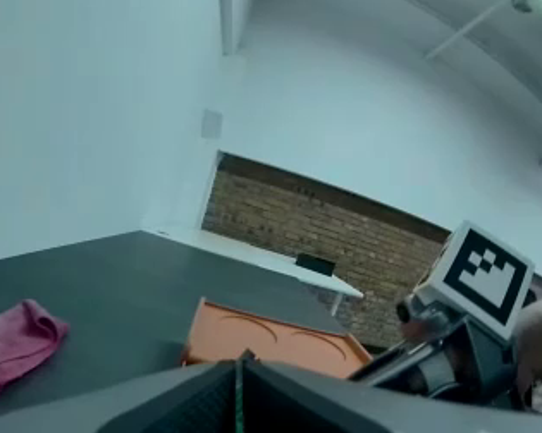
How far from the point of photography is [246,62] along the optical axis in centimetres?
183.1

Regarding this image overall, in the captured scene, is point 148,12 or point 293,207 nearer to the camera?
point 148,12

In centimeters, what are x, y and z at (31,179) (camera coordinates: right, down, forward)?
(-45.1, -8.1, 37.4)

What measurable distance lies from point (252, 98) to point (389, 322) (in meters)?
2.24

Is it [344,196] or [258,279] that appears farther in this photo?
[344,196]

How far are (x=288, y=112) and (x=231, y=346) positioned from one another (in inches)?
74.14

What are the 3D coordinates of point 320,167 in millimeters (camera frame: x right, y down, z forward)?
(375, -368, 1944)

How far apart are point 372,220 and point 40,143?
2206 millimetres

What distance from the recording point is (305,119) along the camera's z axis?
6.269ft

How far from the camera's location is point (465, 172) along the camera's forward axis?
2.13 metres

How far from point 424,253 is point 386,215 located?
0.54m

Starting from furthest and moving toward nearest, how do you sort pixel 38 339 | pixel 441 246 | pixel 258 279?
pixel 441 246 → pixel 258 279 → pixel 38 339

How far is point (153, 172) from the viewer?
1.04 meters

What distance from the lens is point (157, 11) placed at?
62.0 centimetres

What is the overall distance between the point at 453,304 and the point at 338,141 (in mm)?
1949

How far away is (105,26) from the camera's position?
1.443 feet

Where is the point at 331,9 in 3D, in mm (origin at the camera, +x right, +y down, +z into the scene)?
(554, -1775, 1926)

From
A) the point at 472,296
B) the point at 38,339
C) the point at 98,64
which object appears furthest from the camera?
the point at 98,64

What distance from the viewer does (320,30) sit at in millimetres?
1913

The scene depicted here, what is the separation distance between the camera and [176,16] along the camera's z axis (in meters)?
0.75

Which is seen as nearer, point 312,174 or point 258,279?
point 258,279

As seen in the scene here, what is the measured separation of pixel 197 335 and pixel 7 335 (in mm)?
203

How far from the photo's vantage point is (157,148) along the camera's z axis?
1.01 m
